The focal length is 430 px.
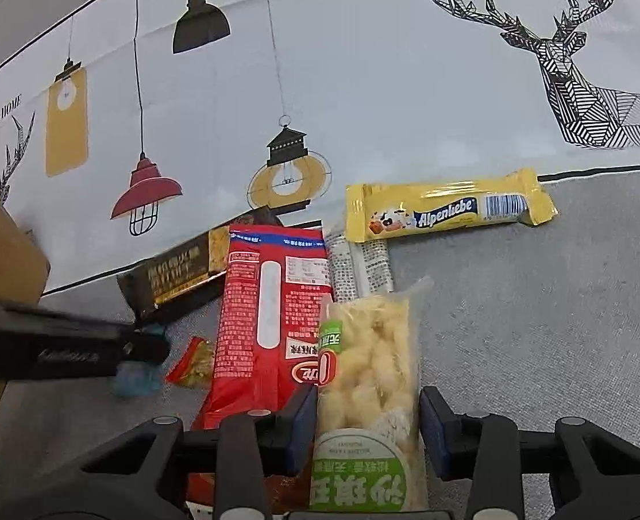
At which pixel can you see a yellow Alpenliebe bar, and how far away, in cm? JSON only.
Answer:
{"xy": [447, 210], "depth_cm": 23.4}

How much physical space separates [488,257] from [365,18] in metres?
0.232

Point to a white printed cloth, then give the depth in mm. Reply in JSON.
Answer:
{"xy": [373, 69], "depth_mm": 318}

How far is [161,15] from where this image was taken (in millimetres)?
352

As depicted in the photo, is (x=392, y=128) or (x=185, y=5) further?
(x=185, y=5)

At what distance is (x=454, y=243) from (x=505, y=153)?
0.304 feet

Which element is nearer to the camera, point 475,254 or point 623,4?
point 475,254

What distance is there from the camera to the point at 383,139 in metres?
0.305

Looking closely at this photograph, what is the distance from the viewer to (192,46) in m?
0.349

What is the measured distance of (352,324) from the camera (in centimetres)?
14.8

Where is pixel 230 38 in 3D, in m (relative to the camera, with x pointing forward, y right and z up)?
(0.343, -0.084, 0.198)

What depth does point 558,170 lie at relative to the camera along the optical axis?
255mm

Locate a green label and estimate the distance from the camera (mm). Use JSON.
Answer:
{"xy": [359, 481], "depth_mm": 108}

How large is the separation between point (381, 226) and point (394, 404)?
13.6 centimetres

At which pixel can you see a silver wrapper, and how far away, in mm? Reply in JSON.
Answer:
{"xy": [362, 259], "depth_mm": 247}

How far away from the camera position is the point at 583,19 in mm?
278

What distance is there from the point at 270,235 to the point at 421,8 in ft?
0.767

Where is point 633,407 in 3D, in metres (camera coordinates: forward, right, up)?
(0.139, 0.132, -0.061)

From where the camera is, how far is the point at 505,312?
0.197 metres

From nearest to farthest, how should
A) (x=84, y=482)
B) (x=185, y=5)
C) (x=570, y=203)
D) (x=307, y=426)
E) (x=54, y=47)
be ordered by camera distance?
(x=84, y=482), (x=307, y=426), (x=570, y=203), (x=185, y=5), (x=54, y=47)

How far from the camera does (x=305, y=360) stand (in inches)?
7.78

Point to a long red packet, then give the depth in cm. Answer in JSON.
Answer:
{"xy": [270, 311], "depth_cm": 21.8}
